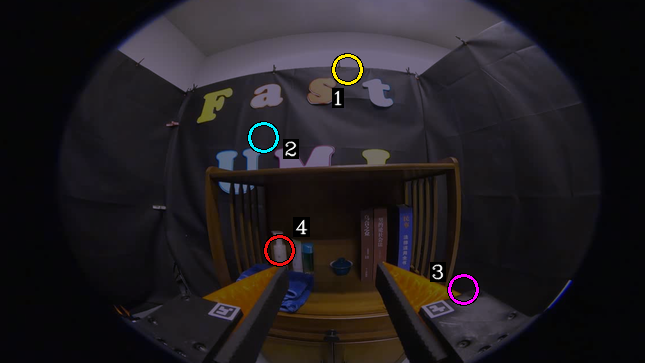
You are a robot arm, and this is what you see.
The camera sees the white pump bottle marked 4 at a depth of 57.2 centimetres.
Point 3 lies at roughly 63.4 centimetres from the camera.
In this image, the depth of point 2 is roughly 106.1 centimetres.
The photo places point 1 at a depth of 110.8 centimetres.
